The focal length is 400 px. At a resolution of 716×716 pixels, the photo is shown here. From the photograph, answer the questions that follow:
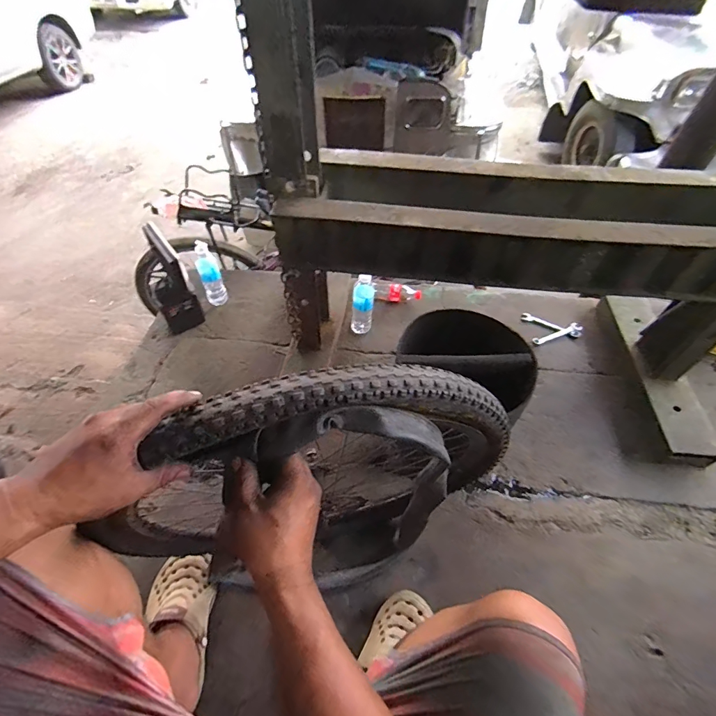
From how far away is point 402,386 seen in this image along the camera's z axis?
431 millimetres

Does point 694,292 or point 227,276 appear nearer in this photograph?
point 694,292

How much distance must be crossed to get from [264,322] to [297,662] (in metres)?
1.110

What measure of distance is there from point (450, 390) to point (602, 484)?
779 mm

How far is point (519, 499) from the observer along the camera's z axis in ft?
3.163

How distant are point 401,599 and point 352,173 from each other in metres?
0.898

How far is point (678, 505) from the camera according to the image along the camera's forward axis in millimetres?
966

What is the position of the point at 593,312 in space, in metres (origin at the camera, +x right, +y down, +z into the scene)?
(0.776, -0.150, 1.326)

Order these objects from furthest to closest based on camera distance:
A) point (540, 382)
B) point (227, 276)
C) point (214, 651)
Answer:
point (227, 276) > point (540, 382) > point (214, 651)

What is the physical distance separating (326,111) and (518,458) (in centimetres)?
202.5

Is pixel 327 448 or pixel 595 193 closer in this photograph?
pixel 595 193

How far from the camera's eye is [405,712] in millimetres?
372

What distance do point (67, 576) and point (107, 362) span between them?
5.110ft

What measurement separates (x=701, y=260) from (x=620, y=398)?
0.506 m

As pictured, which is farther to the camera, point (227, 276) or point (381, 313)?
point (227, 276)

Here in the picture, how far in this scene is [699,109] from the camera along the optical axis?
1248 mm

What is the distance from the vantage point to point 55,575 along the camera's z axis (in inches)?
17.06

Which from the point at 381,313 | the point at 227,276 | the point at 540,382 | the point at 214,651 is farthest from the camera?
the point at 227,276

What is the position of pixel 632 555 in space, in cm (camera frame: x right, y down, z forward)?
(60.4, 43.5, 88.7)

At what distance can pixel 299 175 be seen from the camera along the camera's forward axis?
0.759 meters

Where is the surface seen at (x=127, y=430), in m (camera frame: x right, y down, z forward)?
(-0.209, 0.066, 0.366)

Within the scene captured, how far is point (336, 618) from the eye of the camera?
807 millimetres

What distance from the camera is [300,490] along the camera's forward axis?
1.275 feet
